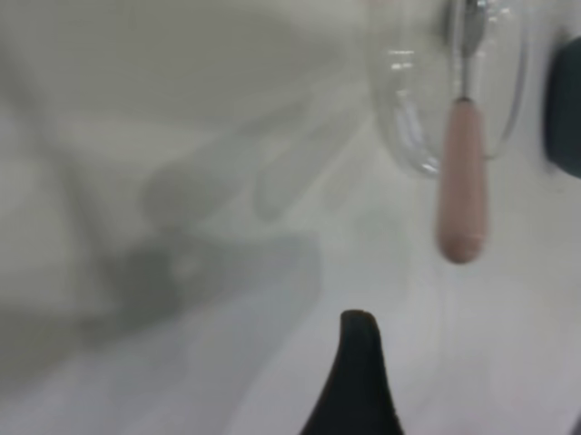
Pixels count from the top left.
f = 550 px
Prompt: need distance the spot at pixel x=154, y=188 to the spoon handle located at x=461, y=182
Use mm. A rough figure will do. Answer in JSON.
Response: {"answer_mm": 74}

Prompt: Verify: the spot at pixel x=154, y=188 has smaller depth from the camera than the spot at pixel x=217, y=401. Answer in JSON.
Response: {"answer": true}

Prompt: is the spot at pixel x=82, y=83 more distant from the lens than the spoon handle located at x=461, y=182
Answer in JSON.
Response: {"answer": false}

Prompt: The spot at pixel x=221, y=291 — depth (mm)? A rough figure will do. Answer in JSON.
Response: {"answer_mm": 145}

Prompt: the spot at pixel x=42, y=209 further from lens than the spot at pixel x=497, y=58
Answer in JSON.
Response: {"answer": false}

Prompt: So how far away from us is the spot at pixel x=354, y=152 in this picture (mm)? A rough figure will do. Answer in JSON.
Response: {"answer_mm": 187}

